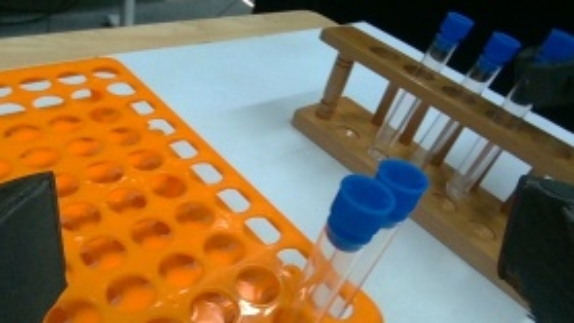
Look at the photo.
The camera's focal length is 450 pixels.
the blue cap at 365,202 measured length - 0.9in
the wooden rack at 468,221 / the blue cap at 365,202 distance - 8.2in
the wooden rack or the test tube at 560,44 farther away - the wooden rack
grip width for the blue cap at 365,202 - 0.6in
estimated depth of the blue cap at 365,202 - 5.1in
